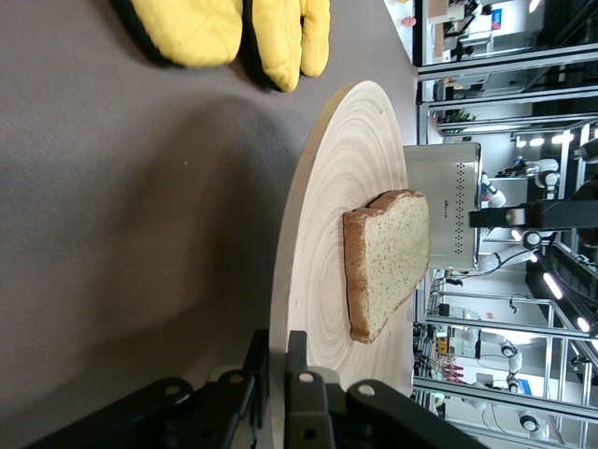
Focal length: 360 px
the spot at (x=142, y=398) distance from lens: 0.105 m
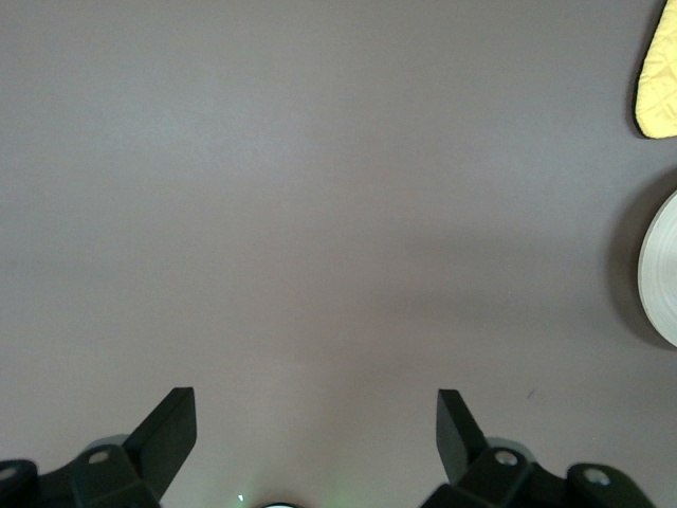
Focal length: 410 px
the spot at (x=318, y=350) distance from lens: 0.633 m
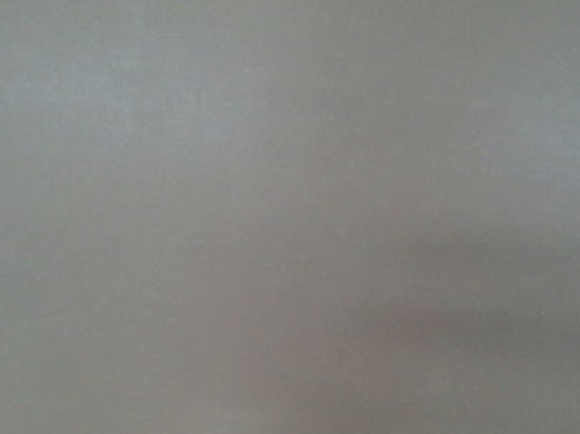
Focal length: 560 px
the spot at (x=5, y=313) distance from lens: 0.626 m
